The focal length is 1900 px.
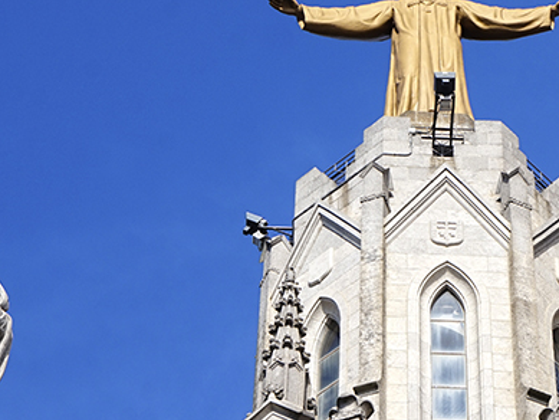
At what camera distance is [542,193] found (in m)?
31.1

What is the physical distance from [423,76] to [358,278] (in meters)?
5.12

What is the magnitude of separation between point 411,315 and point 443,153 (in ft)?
12.4

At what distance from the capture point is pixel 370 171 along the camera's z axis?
3024 centimetres

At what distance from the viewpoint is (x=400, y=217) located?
29.5m

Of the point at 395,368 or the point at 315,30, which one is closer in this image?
the point at 395,368

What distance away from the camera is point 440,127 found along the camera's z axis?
3152 centimetres

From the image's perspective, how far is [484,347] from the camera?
91.3 feet

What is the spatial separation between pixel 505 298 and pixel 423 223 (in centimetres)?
189

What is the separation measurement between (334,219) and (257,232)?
2.26 meters

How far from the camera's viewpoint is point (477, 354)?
27.8 metres

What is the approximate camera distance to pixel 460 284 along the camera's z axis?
94.7 ft

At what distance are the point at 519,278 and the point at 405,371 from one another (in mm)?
2525

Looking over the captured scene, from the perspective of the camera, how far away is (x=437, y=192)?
29.9 meters

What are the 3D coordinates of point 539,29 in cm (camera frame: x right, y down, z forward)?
(473, -329, 3444)

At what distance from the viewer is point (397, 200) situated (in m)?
30.0

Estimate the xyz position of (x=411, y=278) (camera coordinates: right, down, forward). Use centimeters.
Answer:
(200, 103, 2876)

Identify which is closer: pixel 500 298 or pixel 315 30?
pixel 500 298

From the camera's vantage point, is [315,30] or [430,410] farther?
[315,30]

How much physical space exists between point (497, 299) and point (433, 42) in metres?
6.32

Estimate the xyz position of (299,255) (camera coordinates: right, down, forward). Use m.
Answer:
(0.32, 0.72, 30.58)
